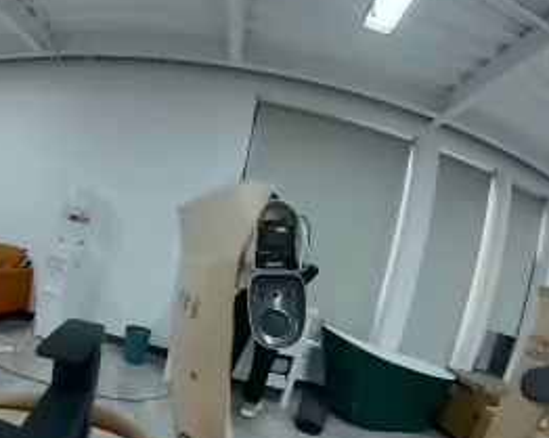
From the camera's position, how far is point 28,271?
7.972ft

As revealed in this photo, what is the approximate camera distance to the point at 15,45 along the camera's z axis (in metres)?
2.67

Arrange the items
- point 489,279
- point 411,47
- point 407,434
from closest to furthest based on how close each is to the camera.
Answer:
1. point 407,434
2. point 411,47
3. point 489,279

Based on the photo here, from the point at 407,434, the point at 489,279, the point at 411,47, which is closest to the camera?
the point at 407,434

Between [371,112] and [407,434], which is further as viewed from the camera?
[371,112]

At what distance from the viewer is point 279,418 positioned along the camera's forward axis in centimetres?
200.2

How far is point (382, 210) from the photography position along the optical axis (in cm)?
324.3

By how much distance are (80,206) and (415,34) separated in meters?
3.00

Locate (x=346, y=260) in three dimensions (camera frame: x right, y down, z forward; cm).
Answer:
(70.9, 39.1, 312.8)

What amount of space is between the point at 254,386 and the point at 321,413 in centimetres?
52.4

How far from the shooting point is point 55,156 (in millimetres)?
2711

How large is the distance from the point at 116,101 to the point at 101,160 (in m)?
0.62

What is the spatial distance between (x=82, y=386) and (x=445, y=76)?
11.048 feet

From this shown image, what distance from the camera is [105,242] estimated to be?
8.733 ft

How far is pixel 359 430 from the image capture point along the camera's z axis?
210.8 cm

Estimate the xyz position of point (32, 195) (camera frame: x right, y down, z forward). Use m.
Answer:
(-2.348, -0.348, 2.618)

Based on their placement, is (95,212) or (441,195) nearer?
(95,212)

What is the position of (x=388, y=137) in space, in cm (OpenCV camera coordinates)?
(116.9, -85.0, 334.9)

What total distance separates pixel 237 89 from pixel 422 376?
297.0cm

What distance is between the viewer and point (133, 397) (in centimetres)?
167.5

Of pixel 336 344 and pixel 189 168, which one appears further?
pixel 189 168

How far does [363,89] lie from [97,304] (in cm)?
317.0

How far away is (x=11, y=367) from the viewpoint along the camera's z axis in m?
1.46
